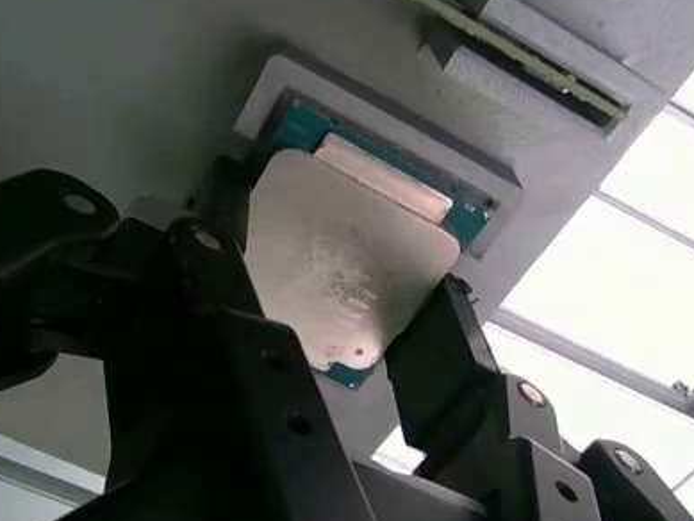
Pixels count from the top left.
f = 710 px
### What is the depth value of the spot at pixel (495, 173)?
about 14.4 centimetres

### What is the depth value of the cpu at (352, 264)?
about 14.2 centimetres

### What is the depth value of the spot at pixel (16, 425)?
about 18.8 centimetres

### What is the depth value of the spot at pixel (462, 327)?
about 13.6 centimetres

### What is the depth value of the spot at pixel (90, 202)?
about 10.4 centimetres

### What is the depth value of the spot at pixel (575, 247)?
about 17.2 centimetres

### How far into the scene is the spot at pixel (338, 391), counting from the camera?
about 18.0 centimetres

